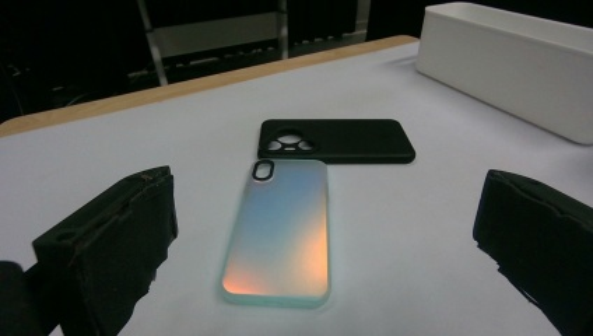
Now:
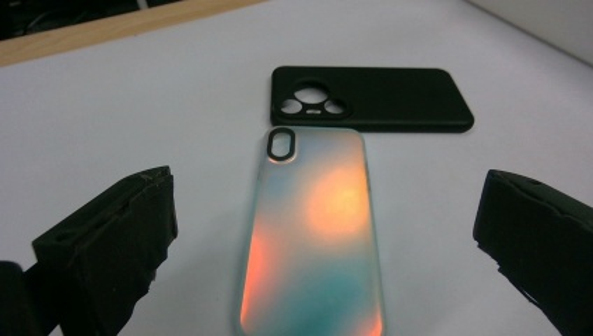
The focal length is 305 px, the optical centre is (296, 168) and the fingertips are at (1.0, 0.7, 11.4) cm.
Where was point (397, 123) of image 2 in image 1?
[354, 156]
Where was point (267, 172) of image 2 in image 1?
[251, 189]
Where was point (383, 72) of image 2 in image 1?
[346, 121]
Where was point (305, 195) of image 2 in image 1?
[280, 203]
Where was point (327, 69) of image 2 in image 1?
[304, 120]
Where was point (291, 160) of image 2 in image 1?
[270, 180]
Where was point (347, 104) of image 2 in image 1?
[316, 143]
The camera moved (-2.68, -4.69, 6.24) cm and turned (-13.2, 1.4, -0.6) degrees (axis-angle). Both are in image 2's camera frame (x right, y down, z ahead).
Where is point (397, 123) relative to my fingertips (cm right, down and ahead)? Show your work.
In image 1: (354, 156)
Lens distortion: small
Corrected for the turn = (354, 156) rotated by (13.2, -1.4, 0.6) degrees = (349, 85)
Shift in x = 349 - 397 = -48 px
Pixels from centre = 349 - 296 = 53 px
Depth = (focal length * move right - pixels from centre * move ahead) / shift = (305 * (-2.68) - 53 * 6.24) / (-48) = (-817.4 - 330.72) / (-48) = -1148.12 / (-48) = 23.9 cm
Right of the camera = (x - centre x) * depth / focal length = (397 - 296) * 23.9 / 305 = 7.9 cm
Down from the camera = (y - centre y) * depth / focal length = (123 - 168) * 23.9 / 305 = -3.5 cm
Offset = (right, down, depth) - fingertips = (7.9, -3.5, 23.9) - (1.0, 0.7, 11.4) = (6.9, -4.2, 12.5) cm
Between the fingers? no
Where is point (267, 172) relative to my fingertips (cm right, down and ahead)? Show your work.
In image 1: (251, 189)
Lens distortion: small
Corrected for the turn = (251, 189) rotated by (13.2, -1.4, 0.6) degrees = (243, 118)
Shift in y = 118 - 172 = -54 px
Pixels from centre = 118 - 168 = -50 px
Depth = (focal length * move down - pixels from centre * move ahead) / shift = (305 * (-4.69) - (-50) * 6.24) / (-54) = (-1430.45 - (-312)) / (-54) = -1118.45 / (-54) = 20.7 cm
Right of the camera = (x - centre x) * depth / focal length = (267 - 296) * 20.7 / 305 = -2.0 cm
Down from the camera = (y - centre y) * depth / focal length = (172 - 168) * 20.7 / 305 = 0.3 cm
Offset = (right, down, depth) - fingertips = (-2.0, 0.3, 20.7) - (1.0, 0.7, 11.4) = (-3.0, -0.4, 9.3) cm
Between the fingers? no
